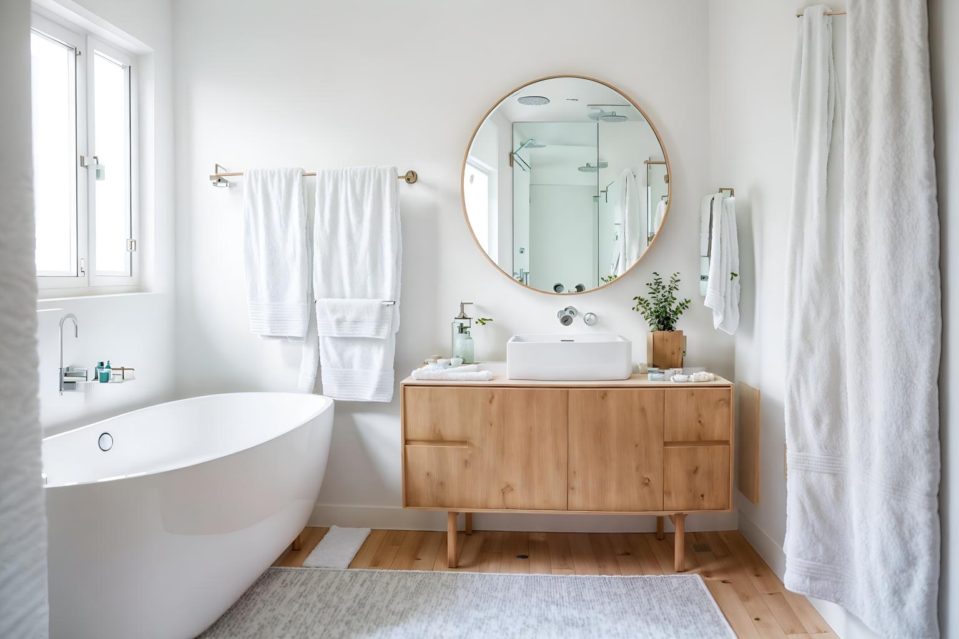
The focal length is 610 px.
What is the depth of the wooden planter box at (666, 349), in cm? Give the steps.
Endpoints: (665, 330), (665, 369)
True span ≈ 16.4 cm
Span in pixels = 369 - 330 = 39 px
Depth = focal length · true span / span in pixels = 610 · 16.4 / 39 = 256.5 cm
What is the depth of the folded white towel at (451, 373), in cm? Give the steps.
Endpoints: (411, 373), (493, 373)
True span ≈ 32.6 cm
Span in pixels = 493 - 411 = 82 px
Depth = focal length · true span / span in pixels = 610 · 32.6 / 82 = 242.5 cm
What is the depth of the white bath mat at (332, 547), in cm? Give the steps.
Endpoints: (302, 565), (370, 529)
True span ≈ 32.7 cm
Span in pixels = √((370 - 302)² + (565 - 529)²) = 77 px
Depth = focal length · true span / span in pixels = 610 · 32.7 / 77 = 259.1 cm
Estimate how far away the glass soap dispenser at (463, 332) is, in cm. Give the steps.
Endpoints: (463, 301), (463, 363)
True span ≈ 27.6 cm
Span in pixels = 363 - 301 = 62 px
Depth = focal length · true span / span in pixels = 610 · 27.6 / 62 = 271.5 cm
